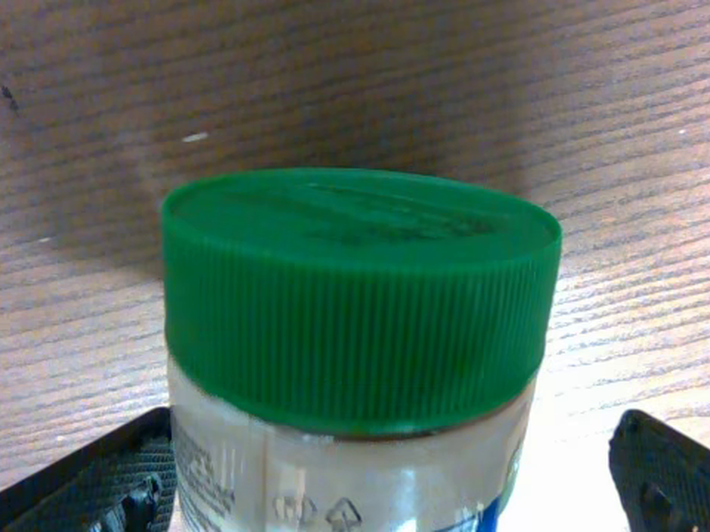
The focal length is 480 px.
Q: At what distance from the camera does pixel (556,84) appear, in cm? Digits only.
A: 10.6
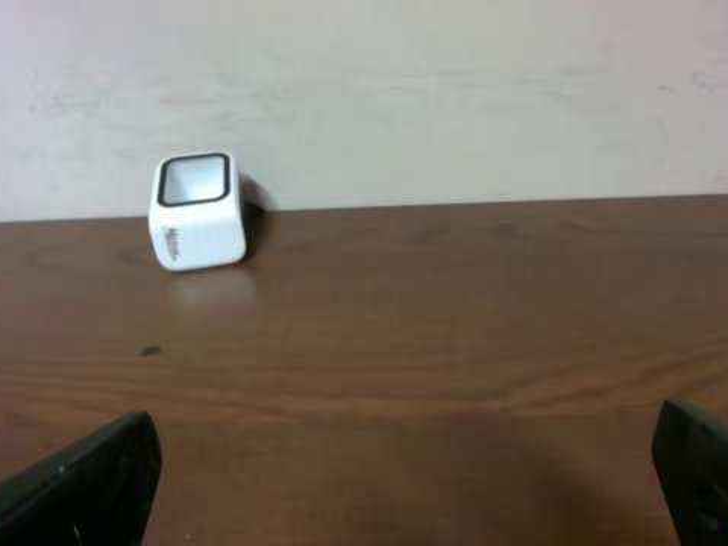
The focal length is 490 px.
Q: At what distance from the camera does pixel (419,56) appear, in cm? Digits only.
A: 51.3
